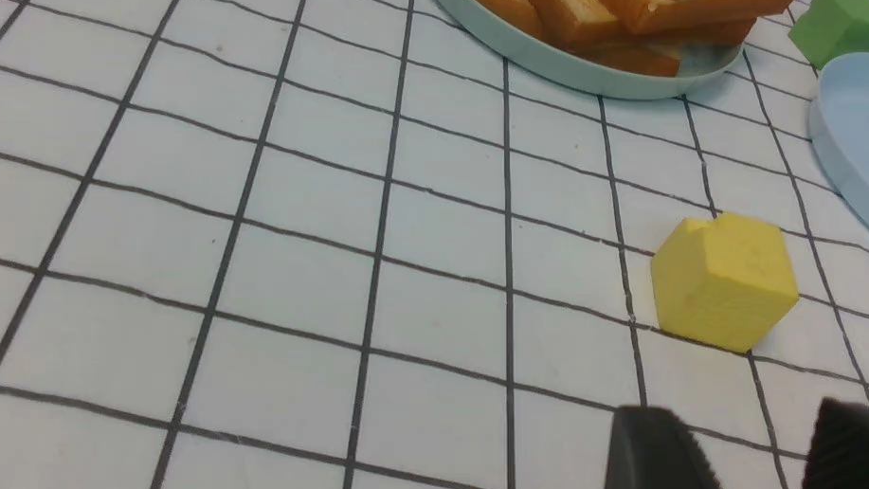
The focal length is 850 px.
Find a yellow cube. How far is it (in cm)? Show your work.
Pixel: (722, 282)
Opposite edges: (652, 259), (797, 300)
Size in pixels = sqrt((797 - 652)^2 + (300 - 259)^2) = 151 px
True size ≈ 5.3 cm
Depth = focal length * true size / size in pixels = 850 * 5.3 / 151 = 29.8 cm
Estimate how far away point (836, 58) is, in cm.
49.5
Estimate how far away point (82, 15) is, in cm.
32.2
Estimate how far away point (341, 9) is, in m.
0.38
